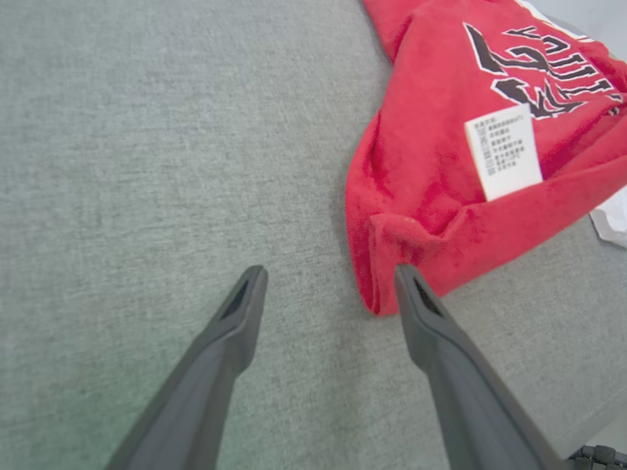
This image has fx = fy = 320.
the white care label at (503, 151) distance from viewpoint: 12.1 centimetres
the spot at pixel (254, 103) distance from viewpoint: 14.8 centimetres
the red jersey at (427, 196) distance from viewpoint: 13.1 centimetres
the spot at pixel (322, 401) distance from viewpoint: 10.3 centimetres
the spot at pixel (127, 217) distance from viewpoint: 10.8 centimetres
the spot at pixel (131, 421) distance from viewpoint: 8.5 centimetres
